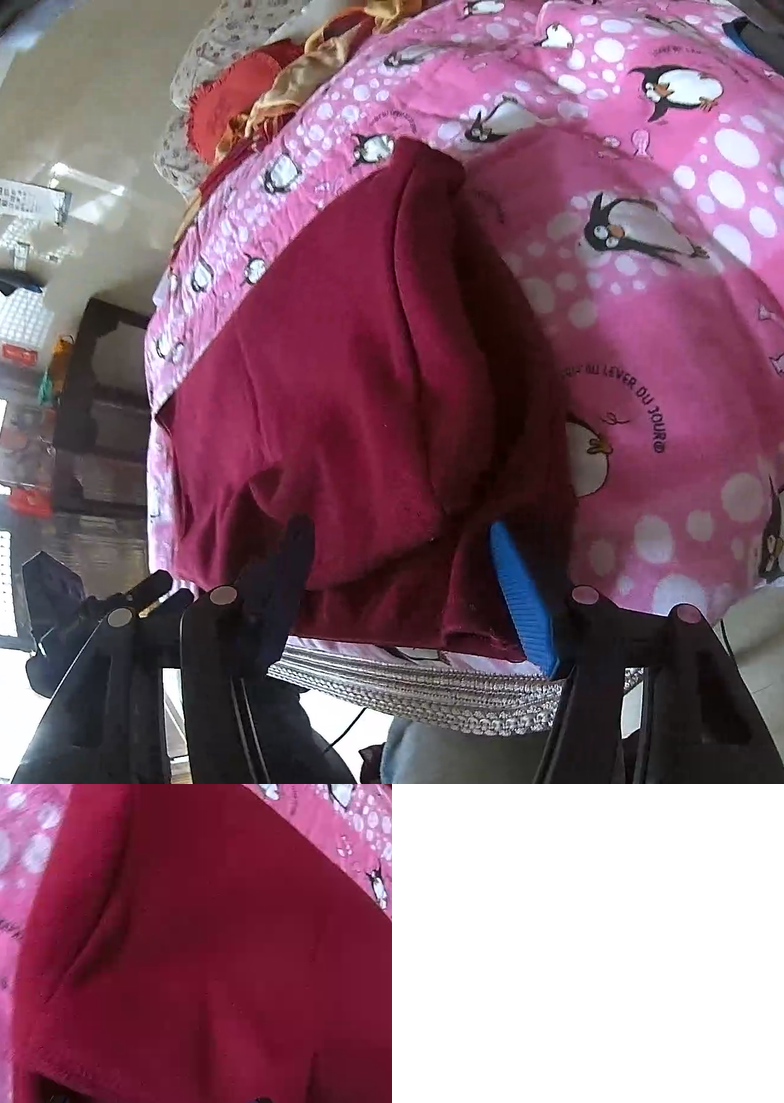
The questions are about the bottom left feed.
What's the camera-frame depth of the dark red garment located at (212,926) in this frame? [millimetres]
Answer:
185
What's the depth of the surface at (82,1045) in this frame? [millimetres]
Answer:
123
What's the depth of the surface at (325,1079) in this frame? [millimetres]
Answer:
221
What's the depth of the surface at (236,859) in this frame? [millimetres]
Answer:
205
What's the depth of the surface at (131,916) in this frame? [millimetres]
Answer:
154
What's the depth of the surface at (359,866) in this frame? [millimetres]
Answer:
387
